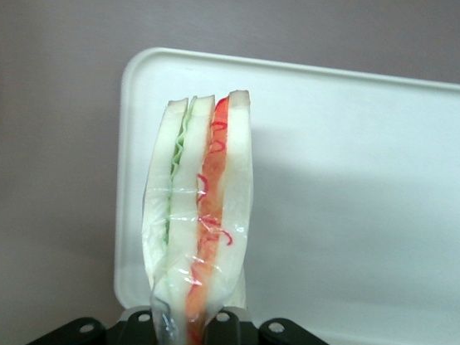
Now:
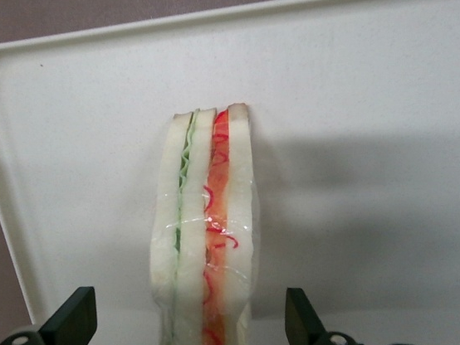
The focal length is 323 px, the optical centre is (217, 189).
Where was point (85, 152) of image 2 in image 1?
hidden
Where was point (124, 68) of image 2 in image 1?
[251, 87]
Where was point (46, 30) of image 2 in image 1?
[201, 46]
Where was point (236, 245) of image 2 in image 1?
moved
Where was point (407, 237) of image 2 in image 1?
[406, 243]
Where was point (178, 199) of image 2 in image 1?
moved
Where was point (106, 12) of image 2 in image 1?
[250, 47]
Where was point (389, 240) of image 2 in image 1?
[395, 243]
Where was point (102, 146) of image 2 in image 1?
hidden
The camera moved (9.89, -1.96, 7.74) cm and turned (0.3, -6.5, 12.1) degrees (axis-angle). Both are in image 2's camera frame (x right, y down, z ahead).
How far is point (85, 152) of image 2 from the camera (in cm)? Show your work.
Same point in image 1: hidden, so can't triangulate
Depth ≈ 21.7 cm
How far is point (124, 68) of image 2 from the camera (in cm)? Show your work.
Same point in image 1: (251, 87)
Lens distortion: small
With the camera's turn undone = (251, 87) rotated by (-0.3, 6.5, -12.1) degrees = (266, 79)
Disparity in x = 266 - 124 = 142 px
Pixels from centre = 266 - 217 = 49 px
Depth = (focal length * move right - pixels from centre * move ahead) / disparity = (323 * 9.89 - 49 * 7.74) / 142 = (3194.47 - 379.26) / 142 = 2815.21 / 142 = 19.8 cm
